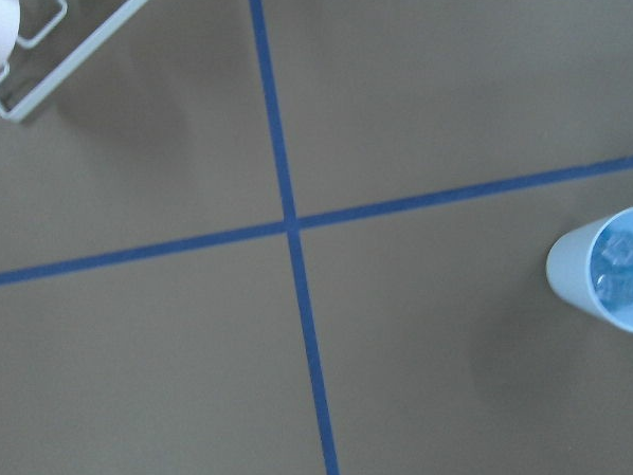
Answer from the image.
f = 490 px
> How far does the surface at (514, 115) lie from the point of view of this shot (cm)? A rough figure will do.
about 38 centimeters
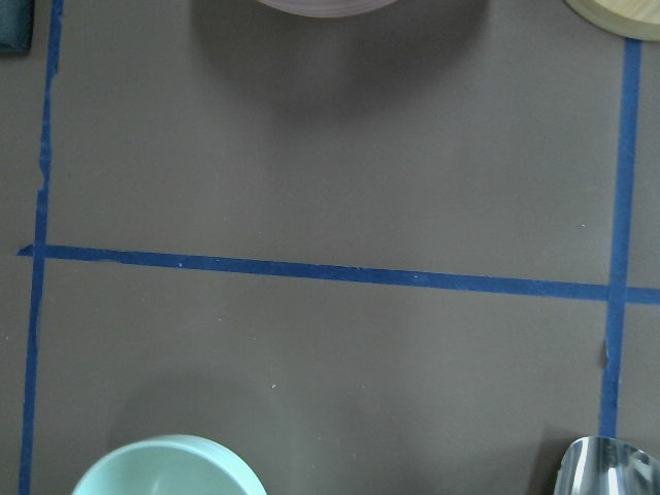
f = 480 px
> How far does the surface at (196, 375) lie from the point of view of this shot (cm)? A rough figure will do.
about 34 centimeters
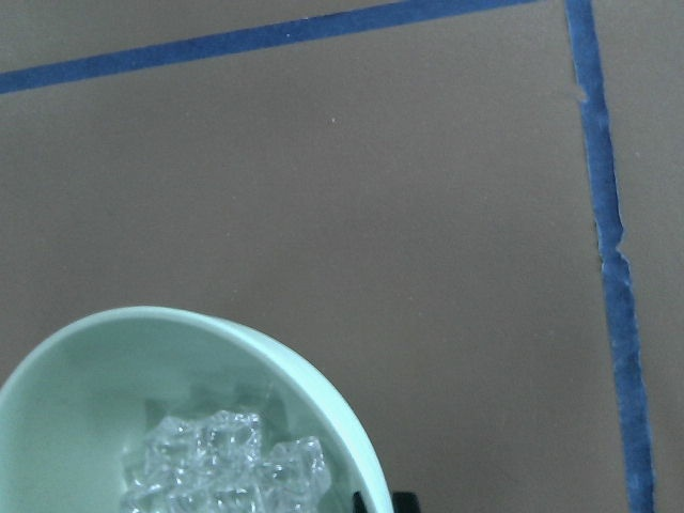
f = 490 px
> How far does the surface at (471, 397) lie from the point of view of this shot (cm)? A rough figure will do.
about 19 centimeters
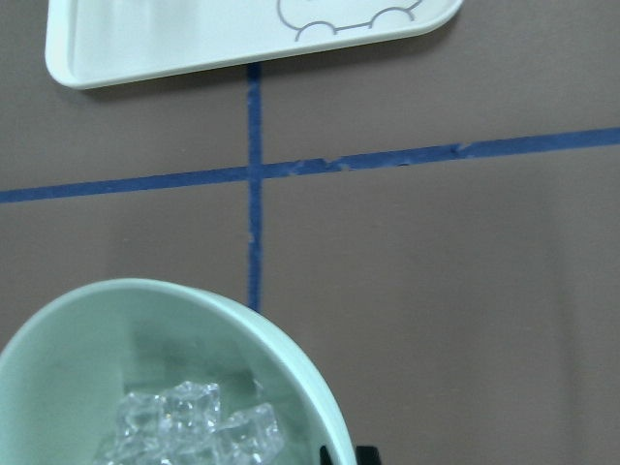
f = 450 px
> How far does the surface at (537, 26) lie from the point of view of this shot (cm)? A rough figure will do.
about 27 centimeters
